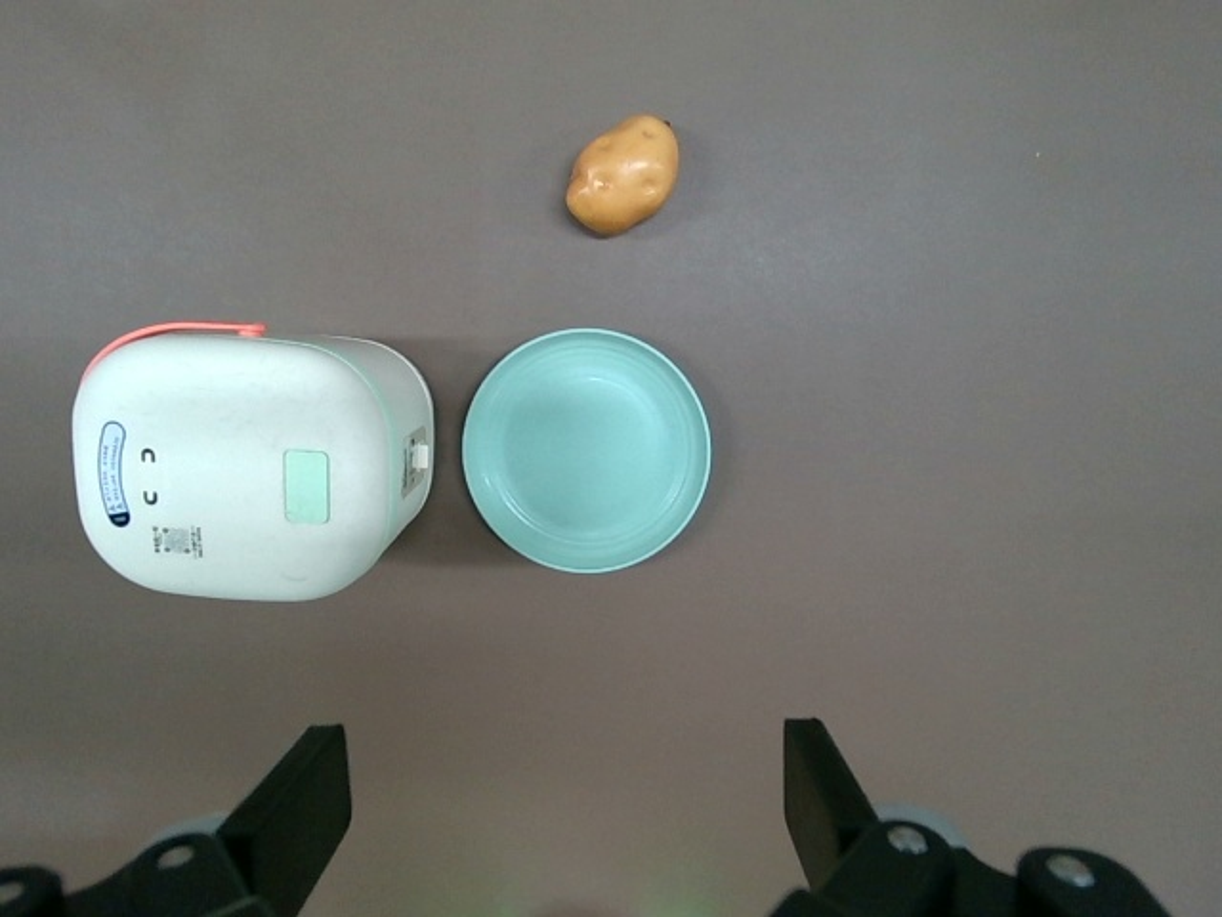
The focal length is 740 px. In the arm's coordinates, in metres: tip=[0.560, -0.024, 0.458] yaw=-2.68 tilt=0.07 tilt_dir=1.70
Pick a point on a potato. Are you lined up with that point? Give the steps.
Potato: pixel (621, 182)
Going straight down, the gripper lands at: (622, 417)
Gap right in the picture ≈ 0.003 m
Gap up in the picture ≈ 0.174 m
Picture right, in the arm's axes = (cos(yaw), sin(yaw)) = (cos(-2.68), sin(-2.68)) = (-0.895, -0.445)
Picture up, in the arm's axes = (-sin(yaw), cos(yaw)) = (0.445, -0.895)
Move = gap right * picture right + gap up * picture up = 0.003 * (-0.895, -0.445) + 0.174 * (0.445, -0.895) = (0.075, -0.157) m
New position = tip + move = (0.560, -0.024) + (0.075, -0.157) = (0.635, -0.181) m
Length of the move = sqrt(0.075^2 + (-0.157)^2) = 0.174 m
Lined up (within 0.02 m)? 0.174 >= 0.02, so no
